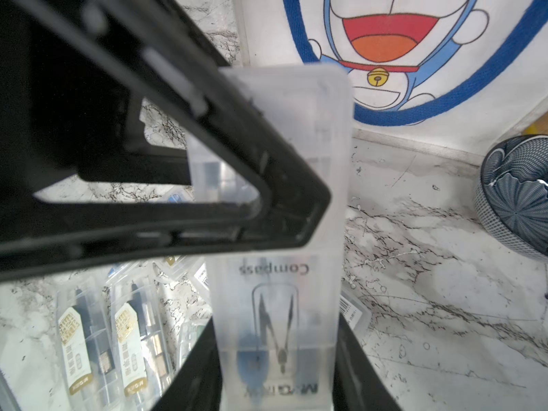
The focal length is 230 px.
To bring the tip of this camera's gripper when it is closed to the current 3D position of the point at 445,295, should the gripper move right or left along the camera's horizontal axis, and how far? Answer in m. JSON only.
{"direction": "right", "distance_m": 0.165}

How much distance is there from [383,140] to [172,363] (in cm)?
33.1

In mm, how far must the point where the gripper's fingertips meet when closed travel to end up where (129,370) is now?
200

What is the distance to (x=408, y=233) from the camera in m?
0.25

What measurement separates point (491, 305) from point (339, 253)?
0.25m

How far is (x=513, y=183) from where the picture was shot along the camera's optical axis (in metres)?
0.24

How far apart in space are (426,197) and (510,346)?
14.0cm

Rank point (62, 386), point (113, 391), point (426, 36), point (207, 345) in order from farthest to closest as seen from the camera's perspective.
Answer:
point (62, 386) → point (113, 391) → point (426, 36) → point (207, 345)

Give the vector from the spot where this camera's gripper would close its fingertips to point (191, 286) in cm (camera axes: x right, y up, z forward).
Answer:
(-9.1, -3.3, 15.7)

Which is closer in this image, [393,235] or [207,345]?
[207,345]

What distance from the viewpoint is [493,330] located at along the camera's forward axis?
0.21 meters

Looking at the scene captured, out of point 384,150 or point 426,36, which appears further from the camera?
point 384,150

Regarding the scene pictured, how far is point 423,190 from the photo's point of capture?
26.4cm

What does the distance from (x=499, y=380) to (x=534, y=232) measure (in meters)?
0.13

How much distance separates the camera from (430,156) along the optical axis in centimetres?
27.7

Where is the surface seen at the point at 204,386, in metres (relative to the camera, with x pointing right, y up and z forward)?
(-0.021, -0.051, 0.071)

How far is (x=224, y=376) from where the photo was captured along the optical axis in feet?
0.25

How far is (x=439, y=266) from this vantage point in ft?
0.77

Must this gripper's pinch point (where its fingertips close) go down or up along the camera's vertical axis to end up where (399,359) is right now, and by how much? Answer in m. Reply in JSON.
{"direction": "down", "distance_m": 0.081}

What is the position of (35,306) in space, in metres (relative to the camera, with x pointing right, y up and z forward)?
(-0.272, -0.107, 0.266)

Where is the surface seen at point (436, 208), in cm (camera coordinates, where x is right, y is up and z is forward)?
(18.1, -0.2, 25.5)

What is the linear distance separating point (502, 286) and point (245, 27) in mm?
370

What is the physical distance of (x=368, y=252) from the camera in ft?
0.81

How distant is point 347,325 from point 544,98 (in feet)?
0.81

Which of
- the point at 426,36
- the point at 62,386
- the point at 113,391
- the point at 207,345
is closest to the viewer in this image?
the point at 207,345

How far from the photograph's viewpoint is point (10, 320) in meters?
0.26

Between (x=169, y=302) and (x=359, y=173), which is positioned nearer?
(x=169, y=302)
